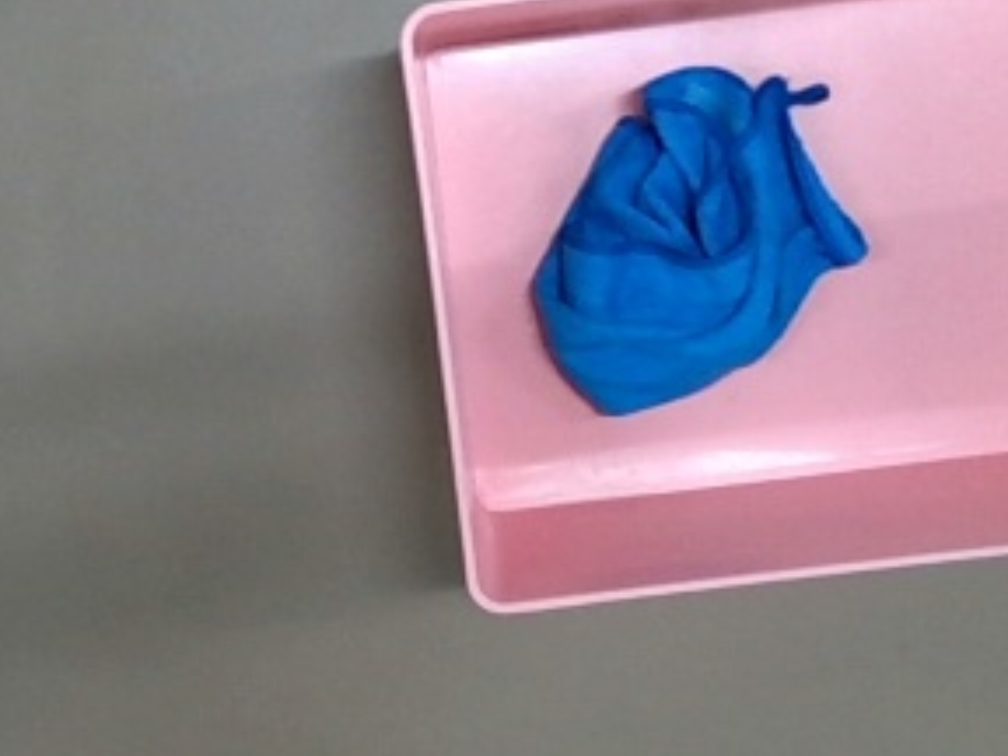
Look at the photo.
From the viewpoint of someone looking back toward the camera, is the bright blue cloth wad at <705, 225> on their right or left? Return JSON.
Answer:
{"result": "left"}
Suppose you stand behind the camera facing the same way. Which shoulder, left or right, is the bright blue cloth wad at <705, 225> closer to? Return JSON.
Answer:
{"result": "right"}
